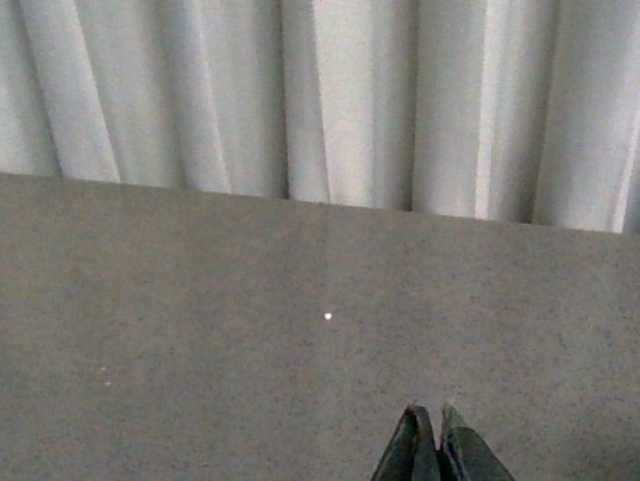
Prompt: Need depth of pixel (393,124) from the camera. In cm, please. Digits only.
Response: 69.1

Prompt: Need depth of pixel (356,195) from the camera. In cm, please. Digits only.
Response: 73.6

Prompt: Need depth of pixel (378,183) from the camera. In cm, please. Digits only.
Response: 72.8

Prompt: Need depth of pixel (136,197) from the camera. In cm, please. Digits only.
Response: 80.0

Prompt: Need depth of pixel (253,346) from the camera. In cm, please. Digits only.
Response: 52.7

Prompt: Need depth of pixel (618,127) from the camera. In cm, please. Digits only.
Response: 61.1

